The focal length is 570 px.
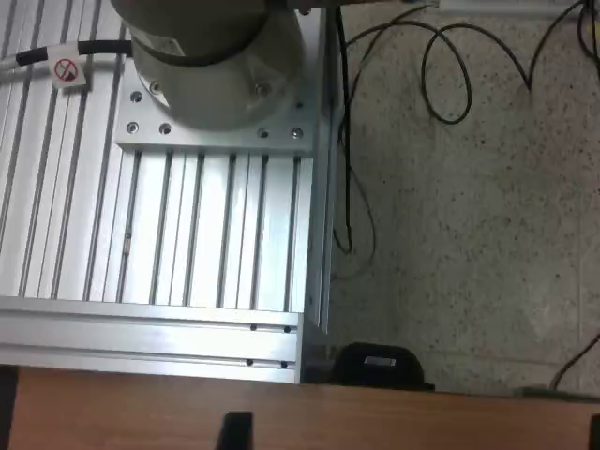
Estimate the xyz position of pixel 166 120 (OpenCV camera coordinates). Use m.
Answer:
(-0.119, -0.096, 0.518)

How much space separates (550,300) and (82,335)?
40.98 inches

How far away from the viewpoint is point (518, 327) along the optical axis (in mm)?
1233

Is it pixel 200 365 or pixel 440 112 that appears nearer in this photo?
pixel 200 365

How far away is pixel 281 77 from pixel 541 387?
3.270 ft

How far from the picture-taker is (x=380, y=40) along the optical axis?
1.407m

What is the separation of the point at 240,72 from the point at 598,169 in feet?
3.648

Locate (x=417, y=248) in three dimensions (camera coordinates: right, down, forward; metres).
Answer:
(0.266, 0.050, 1.287)

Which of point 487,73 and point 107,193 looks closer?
point 107,193

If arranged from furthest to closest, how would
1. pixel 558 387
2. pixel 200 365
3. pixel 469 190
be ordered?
pixel 469 190 > pixel 558 387 > pixel 200 365

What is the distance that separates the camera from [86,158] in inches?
21.58

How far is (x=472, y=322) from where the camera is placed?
4.076 ft

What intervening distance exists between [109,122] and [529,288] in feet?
3.281

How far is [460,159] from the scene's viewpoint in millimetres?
1326

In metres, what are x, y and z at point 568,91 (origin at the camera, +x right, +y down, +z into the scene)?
(0.624, -0.314, 1.341)

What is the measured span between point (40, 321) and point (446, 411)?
14.58 inches

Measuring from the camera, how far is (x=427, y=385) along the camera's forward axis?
846mm

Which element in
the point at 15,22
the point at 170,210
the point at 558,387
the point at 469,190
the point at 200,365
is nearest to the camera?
the point at 200,365

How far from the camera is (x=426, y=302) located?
4.130 ft

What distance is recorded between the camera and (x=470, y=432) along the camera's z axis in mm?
517

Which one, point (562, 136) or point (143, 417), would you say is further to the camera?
point (562, 136)

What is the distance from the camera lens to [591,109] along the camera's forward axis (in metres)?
1.328

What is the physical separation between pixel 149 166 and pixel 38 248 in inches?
4.99
